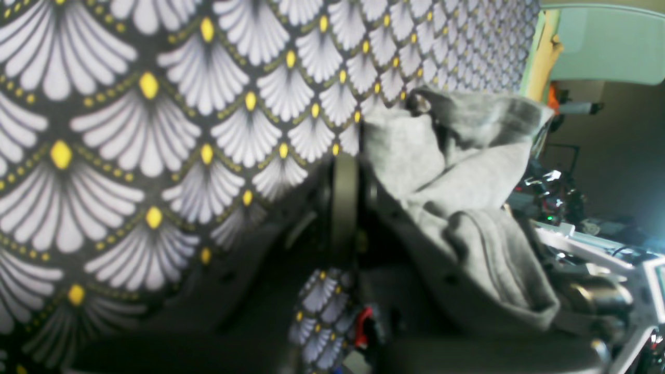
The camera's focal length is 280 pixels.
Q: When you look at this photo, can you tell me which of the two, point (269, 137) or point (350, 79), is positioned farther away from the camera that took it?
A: Point (350, 79)
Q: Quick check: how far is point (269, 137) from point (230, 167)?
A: Approx. 2.2 cm
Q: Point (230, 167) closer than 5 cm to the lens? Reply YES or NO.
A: NO
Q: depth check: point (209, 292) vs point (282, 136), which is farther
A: Point (282, 136)
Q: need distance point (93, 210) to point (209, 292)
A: Approx. 5.0 cm
